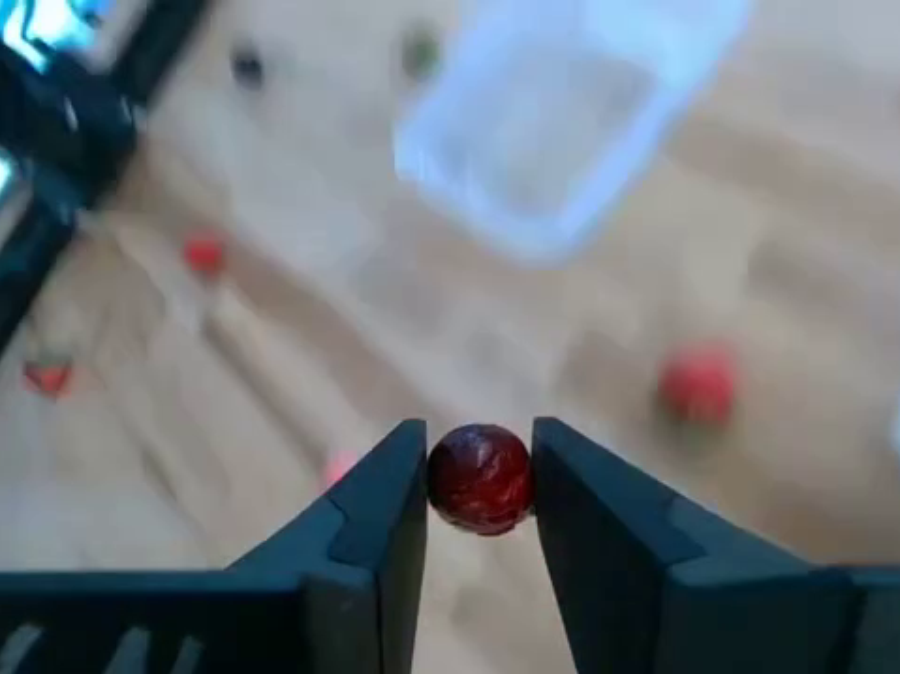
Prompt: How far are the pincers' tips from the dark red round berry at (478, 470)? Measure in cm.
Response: 1 cm.

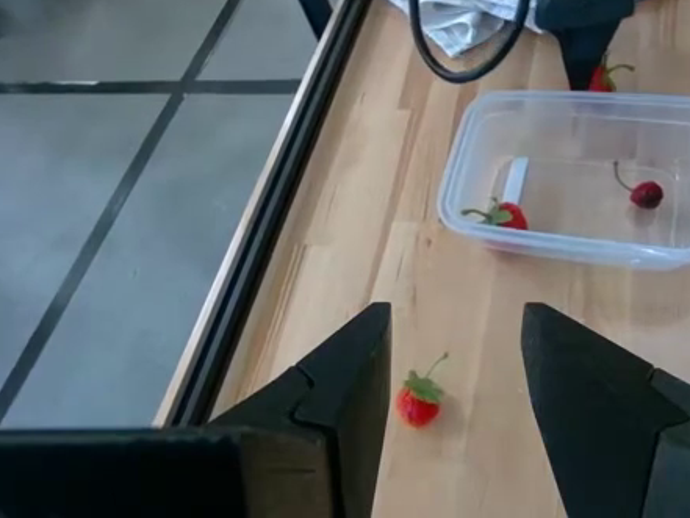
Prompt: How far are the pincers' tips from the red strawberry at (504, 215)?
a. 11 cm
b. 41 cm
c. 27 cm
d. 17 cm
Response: c.

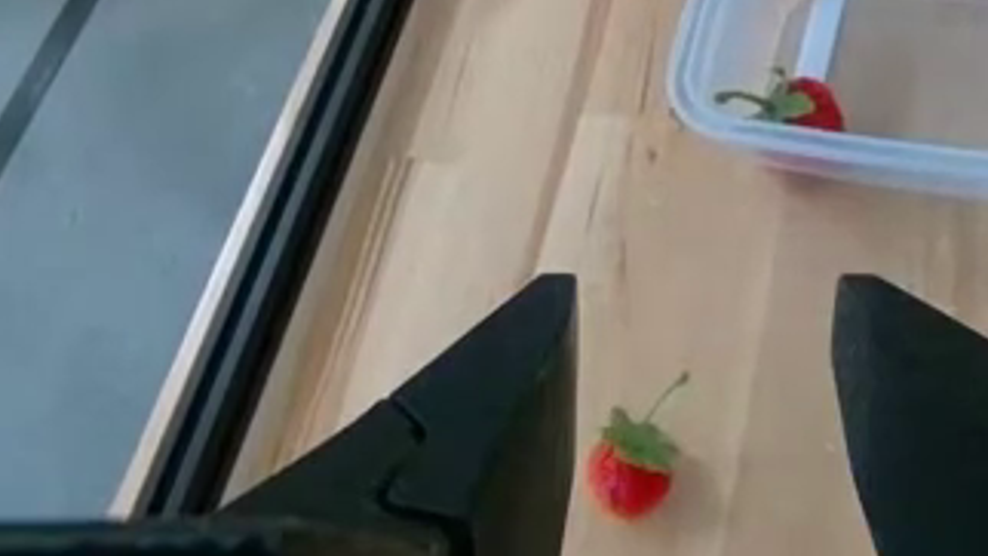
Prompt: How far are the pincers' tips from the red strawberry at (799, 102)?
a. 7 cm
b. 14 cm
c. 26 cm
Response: c.

